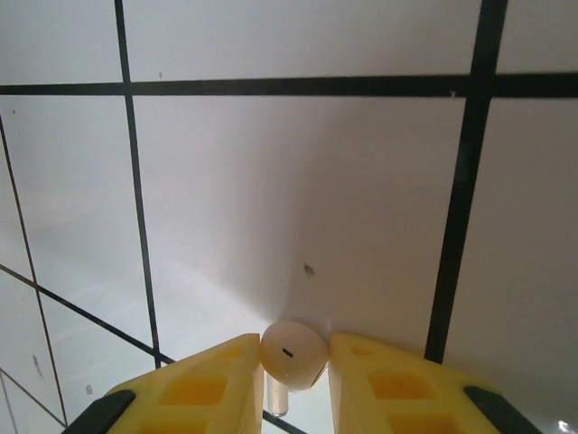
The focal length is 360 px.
Measured across, the free earbud seen at (292, 351) comes to 18 millimetres.
From the lens, the free earbud seen at (292, 351) is about 90 millimetres away.
